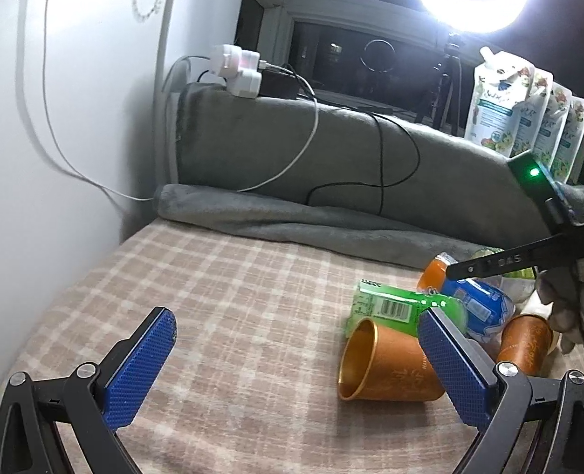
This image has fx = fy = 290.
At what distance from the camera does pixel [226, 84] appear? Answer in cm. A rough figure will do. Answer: about 37 cm
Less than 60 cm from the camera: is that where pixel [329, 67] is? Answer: no
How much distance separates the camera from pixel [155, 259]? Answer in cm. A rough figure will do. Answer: about 33 cm
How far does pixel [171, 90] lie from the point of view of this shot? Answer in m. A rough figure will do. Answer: about 0.39 m
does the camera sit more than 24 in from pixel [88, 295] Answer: no
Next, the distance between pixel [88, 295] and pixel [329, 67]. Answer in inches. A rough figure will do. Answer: about 44 in
